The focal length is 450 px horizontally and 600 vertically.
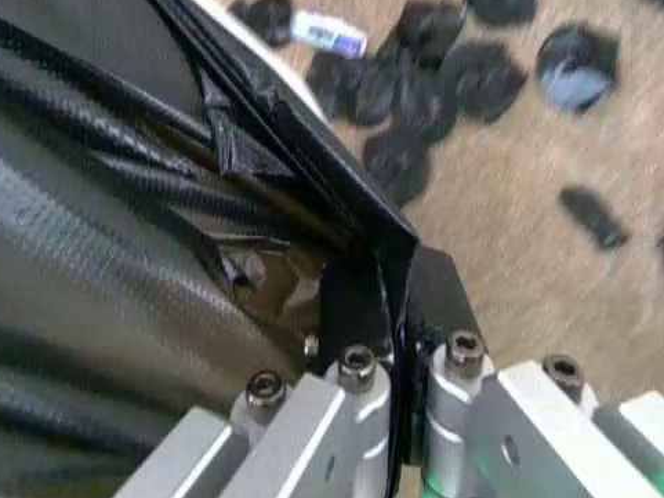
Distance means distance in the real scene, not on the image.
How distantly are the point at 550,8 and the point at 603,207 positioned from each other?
155mm

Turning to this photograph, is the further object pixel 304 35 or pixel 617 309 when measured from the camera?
pixel 304 35

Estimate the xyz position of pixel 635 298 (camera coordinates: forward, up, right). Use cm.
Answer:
(33.6, -2.8, 22.8)

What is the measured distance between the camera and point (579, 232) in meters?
0.360

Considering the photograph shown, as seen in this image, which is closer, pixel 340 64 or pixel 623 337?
pixel 623 337

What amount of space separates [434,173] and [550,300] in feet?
0.420

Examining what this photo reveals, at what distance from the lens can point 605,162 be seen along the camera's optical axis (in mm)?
369

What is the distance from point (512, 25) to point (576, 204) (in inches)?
5.78

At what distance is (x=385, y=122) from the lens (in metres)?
0.440

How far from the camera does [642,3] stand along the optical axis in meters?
0.392

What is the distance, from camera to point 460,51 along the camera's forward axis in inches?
17.05

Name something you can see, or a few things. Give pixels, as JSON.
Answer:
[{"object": "bag", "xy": [58, 221]}]

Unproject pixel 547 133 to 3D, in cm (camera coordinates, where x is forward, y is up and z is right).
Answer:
(39.0, 7.6, 18.8)

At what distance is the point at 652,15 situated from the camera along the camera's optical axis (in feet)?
1.270

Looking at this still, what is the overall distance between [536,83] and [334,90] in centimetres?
19.3

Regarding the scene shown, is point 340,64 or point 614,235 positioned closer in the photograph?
point 614,235

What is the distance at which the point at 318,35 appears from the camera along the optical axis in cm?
48.9

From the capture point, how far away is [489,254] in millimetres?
378
